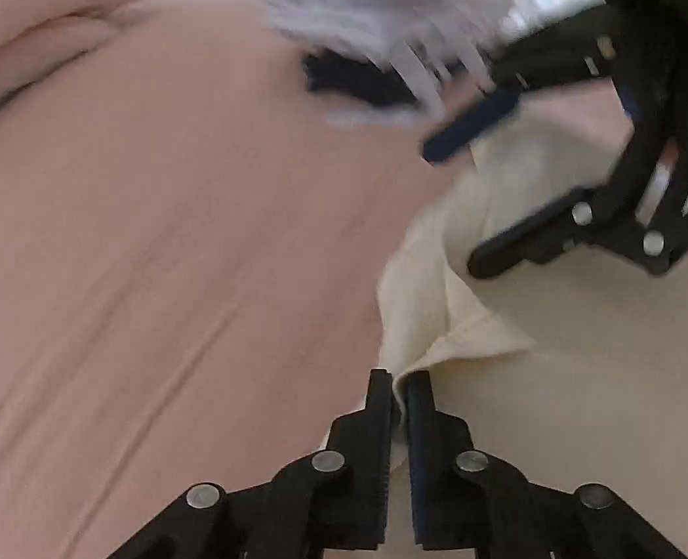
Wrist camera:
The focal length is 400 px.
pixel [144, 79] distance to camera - 314 millimetres.
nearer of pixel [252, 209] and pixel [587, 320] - Pixel [587, 320].
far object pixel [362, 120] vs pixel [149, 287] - Pixel [362, 120].
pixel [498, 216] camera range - 197 millimetres.
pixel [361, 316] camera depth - 177 millimetres.
